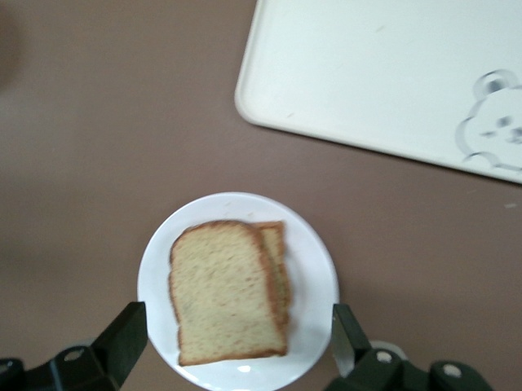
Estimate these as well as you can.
Is the plate near [312, 276] to your left, gripper-wise? Write 1 for yes and 0 for no.
0
How far must the jaws travel forward to reach the level of the plate near [312, 276]?
16.5cm
